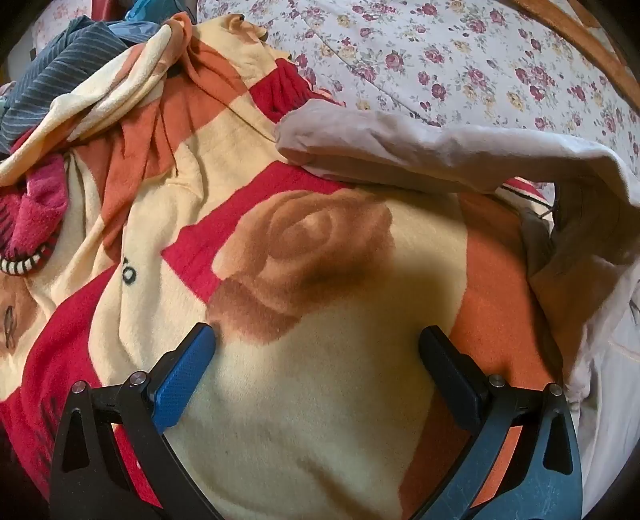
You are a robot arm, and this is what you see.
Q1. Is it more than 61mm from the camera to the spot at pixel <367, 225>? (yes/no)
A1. Yes.

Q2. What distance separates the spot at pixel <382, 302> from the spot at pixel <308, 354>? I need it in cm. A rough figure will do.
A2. 4cm.

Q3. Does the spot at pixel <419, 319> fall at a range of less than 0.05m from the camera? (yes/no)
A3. No.

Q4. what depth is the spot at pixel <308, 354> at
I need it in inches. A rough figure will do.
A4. 4in.

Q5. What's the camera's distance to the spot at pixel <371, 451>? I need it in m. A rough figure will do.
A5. 0.07m.

